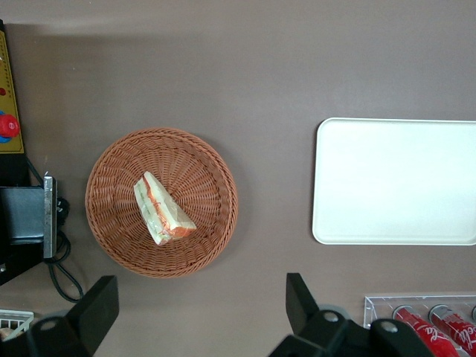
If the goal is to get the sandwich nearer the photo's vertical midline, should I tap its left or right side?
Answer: left
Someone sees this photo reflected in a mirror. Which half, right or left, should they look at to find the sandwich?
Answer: right
